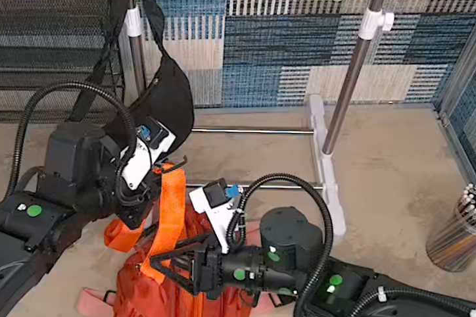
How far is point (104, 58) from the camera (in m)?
0.846
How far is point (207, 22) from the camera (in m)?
1.078
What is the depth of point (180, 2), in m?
1.040
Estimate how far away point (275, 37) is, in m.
1.115
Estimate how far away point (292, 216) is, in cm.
59.4
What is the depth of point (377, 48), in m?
1.144
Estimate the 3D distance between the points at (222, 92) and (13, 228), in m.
0.794
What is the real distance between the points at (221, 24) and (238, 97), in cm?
22.0
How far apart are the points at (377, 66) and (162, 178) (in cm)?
71.1
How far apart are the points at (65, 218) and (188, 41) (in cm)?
67.5
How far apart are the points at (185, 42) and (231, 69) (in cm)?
13.2
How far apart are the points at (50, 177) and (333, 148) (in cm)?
67.0
